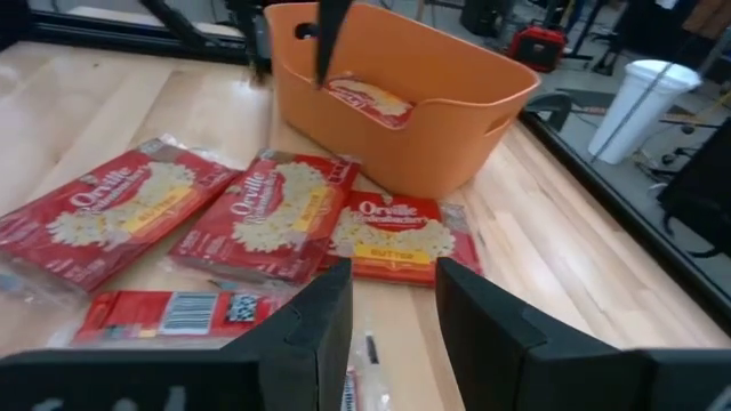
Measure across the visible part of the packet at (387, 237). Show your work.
Physical size ~ 12.2 cm
Endpoints: (334, 231), (474, 248)
Size in pixels = sqrt((474 - 334)**2 + (248 - 231)**2) = 141 px
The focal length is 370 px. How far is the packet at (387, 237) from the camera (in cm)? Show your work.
Distance from the camera = focal length * physical size / size in pixels = 370 * 12.2 / 141 = 32.0 cm
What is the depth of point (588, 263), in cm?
35.8
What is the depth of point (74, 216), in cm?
26.7
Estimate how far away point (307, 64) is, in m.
0.487
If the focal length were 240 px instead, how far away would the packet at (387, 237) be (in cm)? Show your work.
Distance from the camera = focal length * physical size / size in pixels = 240 * 12.2 / 141 = 20.8 cm
